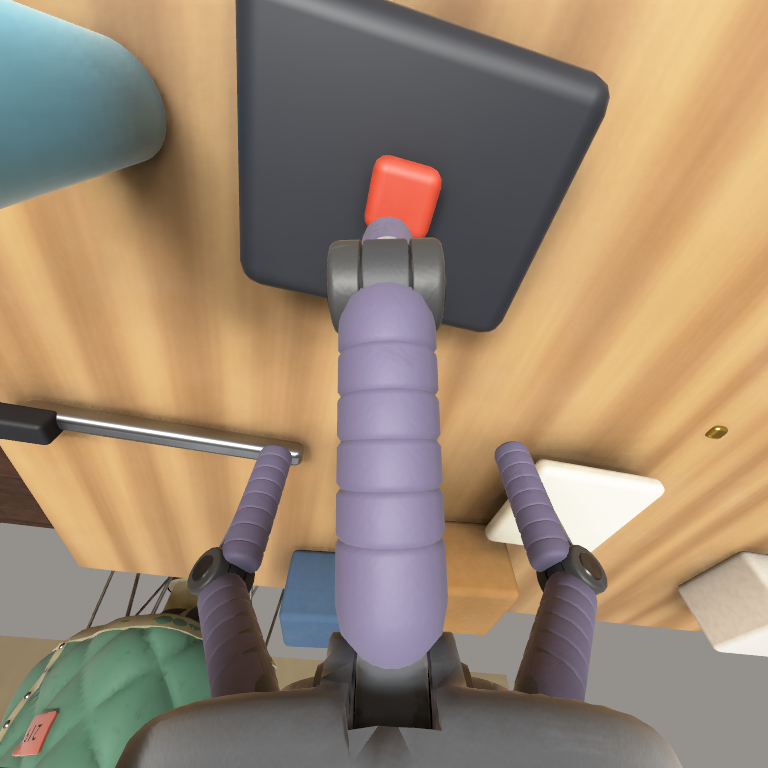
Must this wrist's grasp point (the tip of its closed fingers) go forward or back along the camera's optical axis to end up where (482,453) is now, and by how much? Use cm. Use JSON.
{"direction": "forward", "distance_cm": 9.6}

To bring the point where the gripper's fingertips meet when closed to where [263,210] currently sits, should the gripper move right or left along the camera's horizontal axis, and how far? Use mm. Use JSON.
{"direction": "left", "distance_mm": 40}

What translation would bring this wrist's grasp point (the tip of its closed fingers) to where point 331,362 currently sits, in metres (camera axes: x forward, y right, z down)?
(0.052, -0.031, -0.017)

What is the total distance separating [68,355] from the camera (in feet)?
0.601

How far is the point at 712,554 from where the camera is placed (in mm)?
309

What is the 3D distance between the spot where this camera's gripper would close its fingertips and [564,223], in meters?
0.101

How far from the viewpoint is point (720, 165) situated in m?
0.129

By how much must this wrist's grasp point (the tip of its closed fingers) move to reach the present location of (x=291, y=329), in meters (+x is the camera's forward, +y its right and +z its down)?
(0.040, -0.049, -0.033)

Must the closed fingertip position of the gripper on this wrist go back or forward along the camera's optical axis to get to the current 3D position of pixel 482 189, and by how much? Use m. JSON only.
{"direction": "back", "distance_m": 0.030}

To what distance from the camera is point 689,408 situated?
7.99 inches

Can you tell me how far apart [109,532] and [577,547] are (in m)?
0.354

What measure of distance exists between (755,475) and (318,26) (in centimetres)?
34.8

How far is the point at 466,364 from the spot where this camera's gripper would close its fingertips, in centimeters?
6.8

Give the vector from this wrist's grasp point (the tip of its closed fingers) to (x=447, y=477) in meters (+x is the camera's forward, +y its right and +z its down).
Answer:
(0.112, 0.042, 0.060)

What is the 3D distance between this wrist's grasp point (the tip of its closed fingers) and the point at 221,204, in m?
0.103

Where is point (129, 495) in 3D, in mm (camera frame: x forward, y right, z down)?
(260, -191, 84)

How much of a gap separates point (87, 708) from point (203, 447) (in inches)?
21.96

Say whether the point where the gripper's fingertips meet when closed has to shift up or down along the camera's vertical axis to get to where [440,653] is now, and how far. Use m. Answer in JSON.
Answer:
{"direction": "down", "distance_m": 0.026}

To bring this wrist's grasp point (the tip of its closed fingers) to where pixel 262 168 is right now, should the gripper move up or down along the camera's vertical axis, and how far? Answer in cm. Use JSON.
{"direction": "up", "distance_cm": 6.8}

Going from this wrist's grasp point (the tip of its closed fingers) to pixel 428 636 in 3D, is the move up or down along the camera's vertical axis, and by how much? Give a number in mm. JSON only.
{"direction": "down", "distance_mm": 21}
